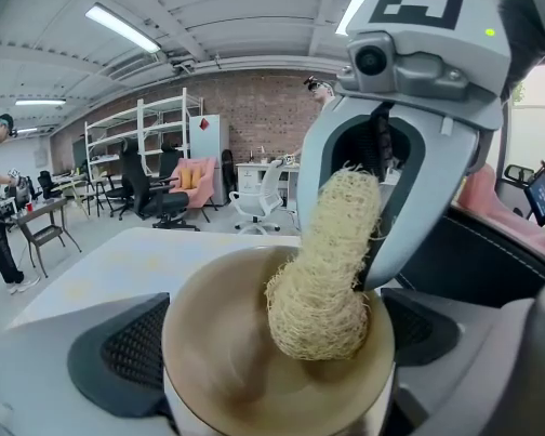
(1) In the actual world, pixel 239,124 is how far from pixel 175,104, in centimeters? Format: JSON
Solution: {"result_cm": 125.1}
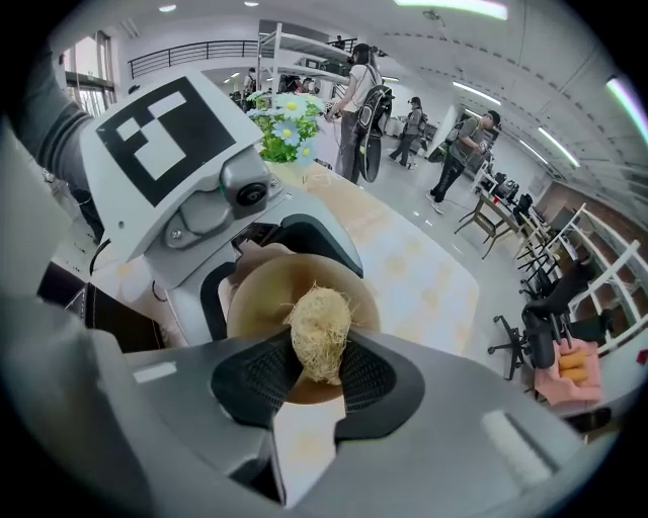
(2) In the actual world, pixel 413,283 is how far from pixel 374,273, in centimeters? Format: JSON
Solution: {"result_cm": 6.5}
